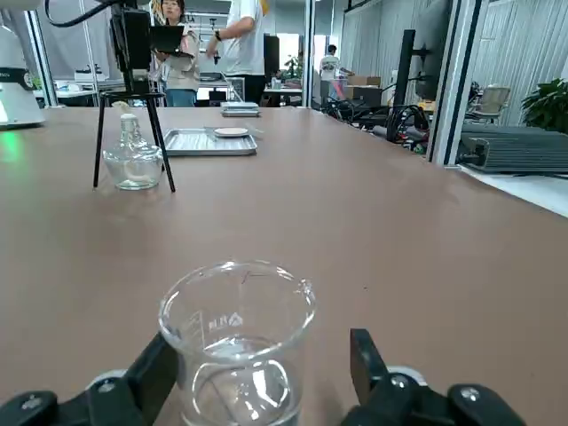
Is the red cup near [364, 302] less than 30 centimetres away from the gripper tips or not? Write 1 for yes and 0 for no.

not in the image

